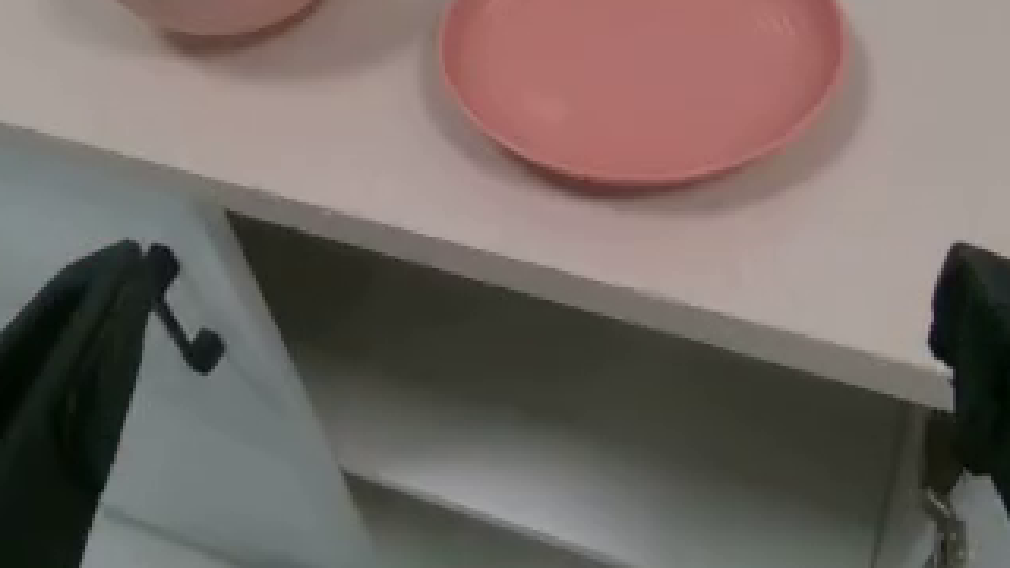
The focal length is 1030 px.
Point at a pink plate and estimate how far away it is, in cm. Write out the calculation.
Pixel: (642, 29)
Endpoints: (440, 48), (844, 48)
Span in the image = 844 - 440 = 404 px
Actual span ≈ 16.7 cm
Distance = focal length · actual span / span in the image = 1030 · 16.7 / 404 = 42.6 cm
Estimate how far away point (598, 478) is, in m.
0.716
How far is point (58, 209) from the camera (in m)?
0.537
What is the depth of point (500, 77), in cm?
44.4
